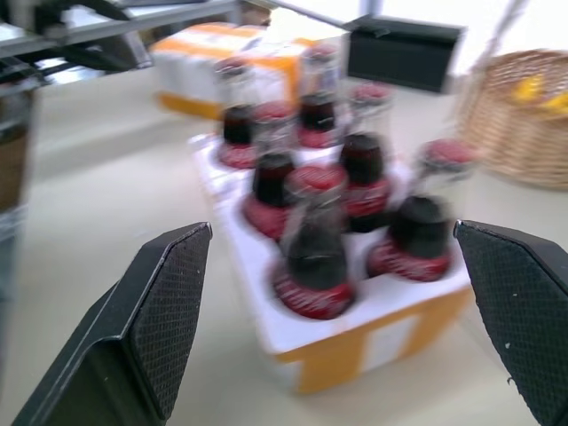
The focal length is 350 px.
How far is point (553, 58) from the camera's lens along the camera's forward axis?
1.653 ft

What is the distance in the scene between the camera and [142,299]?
0.062 m

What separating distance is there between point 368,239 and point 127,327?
19.3 cm

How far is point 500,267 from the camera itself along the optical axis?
0.266 feet

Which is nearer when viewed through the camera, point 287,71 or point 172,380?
point 172,380

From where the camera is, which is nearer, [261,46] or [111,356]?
[111,356]

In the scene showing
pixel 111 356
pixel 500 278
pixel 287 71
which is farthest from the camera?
pixel 287 71

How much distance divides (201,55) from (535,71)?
49.3 cm

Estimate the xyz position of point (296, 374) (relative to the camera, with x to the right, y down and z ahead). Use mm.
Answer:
(10, 99, 212)

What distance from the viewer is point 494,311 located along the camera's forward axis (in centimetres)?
8.2

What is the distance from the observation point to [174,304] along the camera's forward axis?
0.238 ft

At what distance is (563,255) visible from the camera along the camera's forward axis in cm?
7.1

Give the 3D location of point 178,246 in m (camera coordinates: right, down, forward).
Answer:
(-0.023, 0.007, 0.078)

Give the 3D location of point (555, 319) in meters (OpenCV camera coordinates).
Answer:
(0.051, 0.020, 0.064)

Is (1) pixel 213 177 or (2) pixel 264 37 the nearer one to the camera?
(1) pixel 213 177

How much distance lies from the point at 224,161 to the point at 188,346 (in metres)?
0.255

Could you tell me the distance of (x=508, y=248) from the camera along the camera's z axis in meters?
0.078

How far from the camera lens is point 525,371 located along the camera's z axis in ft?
0.232

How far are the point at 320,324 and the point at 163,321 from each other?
0.139 m

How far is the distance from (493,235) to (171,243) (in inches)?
3.04

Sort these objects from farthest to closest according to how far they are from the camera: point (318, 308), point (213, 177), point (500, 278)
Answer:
1. point (213, 177)
2. point (318, 308)
3. point (500, 278)

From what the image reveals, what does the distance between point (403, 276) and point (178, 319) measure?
166mm

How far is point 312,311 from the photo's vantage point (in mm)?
193
